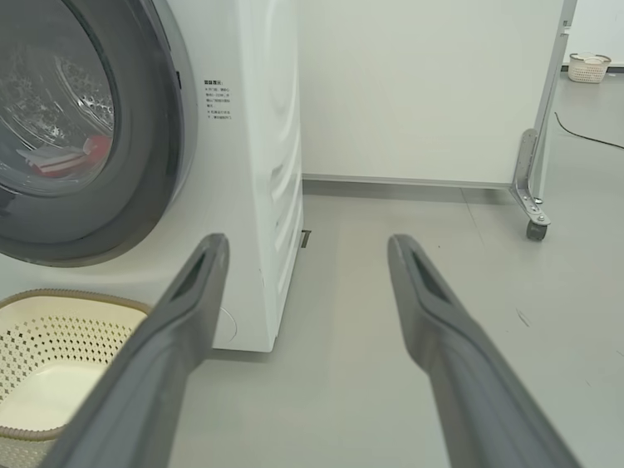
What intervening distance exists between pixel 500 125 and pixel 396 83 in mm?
275

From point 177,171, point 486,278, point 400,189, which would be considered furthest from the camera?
point 400,189

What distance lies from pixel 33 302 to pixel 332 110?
0.762 m

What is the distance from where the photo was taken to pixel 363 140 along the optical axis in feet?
3.541

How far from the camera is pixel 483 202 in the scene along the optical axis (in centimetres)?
117.7

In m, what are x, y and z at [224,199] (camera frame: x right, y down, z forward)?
(-0.111, -0.043, 0.512)

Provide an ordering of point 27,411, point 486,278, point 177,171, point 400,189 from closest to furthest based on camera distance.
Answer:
point 177,171, point 27,411, point 486,278, point 400,189

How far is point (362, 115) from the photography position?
1036 mm

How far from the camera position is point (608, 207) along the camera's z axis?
45.53 inches

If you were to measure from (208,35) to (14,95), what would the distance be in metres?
0.324

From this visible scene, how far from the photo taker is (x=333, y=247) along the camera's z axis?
98.4 centimetres

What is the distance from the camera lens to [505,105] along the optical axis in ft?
3.213

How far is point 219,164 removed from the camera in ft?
1.588

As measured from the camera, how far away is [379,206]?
115.2 cm

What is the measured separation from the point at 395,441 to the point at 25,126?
2.229ft

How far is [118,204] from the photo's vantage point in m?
0.480

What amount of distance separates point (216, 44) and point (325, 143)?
27.58 inches

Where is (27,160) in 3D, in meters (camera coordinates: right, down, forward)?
(-0.410, -0.106, 0.562)

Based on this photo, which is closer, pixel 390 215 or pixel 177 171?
pixel 177 171

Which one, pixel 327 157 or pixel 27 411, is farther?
pixel 327 157

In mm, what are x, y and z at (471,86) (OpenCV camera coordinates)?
(369, -345, 960)

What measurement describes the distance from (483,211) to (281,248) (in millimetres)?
667

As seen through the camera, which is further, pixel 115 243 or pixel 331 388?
pixel 331 388
